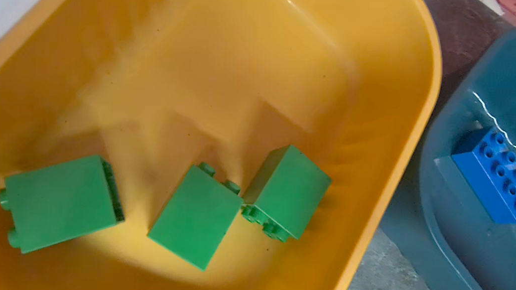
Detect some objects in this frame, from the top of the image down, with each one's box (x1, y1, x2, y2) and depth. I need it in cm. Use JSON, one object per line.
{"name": "green toy block", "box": [242, 145, 331, 242], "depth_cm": 18.2}
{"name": "green toy block", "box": [148, 162, 243, 270], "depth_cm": 16.3}

